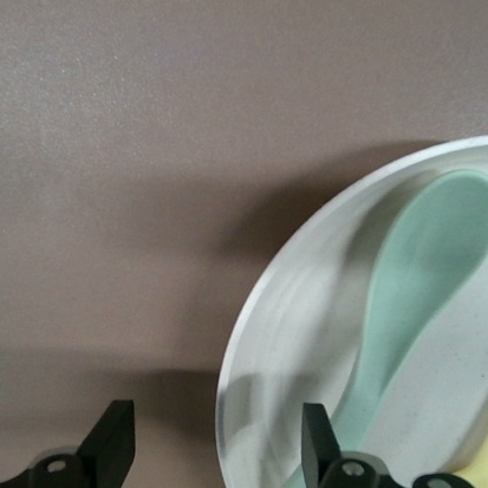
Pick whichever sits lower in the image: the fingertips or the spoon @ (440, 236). The fingertips.
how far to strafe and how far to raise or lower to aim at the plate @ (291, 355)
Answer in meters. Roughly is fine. Right: 0.03 m, up: 0.03 m.
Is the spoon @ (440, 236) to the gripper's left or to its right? Right.
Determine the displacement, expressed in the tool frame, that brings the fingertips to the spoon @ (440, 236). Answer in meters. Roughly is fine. Right: 0.08 m, up: 0.07 m, forward: 0.01 m.
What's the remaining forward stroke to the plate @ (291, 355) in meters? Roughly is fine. About 0.02 m.
